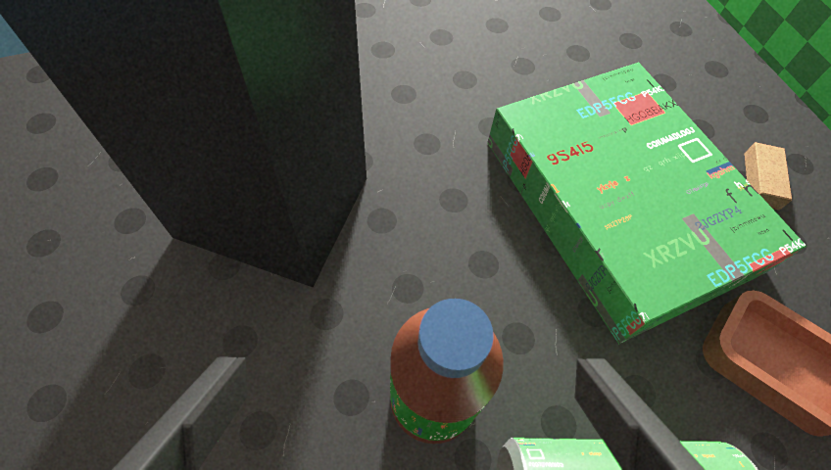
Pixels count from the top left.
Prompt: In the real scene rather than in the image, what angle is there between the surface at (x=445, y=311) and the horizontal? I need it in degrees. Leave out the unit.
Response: 0

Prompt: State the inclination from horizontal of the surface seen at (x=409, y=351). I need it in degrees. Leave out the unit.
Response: 62

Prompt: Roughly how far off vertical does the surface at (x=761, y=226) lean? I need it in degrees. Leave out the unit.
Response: 90

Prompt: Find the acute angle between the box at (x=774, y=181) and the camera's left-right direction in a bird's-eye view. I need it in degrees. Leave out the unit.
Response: 76

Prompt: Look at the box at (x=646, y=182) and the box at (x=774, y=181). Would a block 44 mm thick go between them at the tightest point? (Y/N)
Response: N

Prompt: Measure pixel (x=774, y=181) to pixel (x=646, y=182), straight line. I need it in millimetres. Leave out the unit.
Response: 121

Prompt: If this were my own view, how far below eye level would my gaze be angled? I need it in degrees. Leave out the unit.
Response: 61

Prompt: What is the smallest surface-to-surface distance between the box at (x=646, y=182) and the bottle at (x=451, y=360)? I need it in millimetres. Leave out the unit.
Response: 101

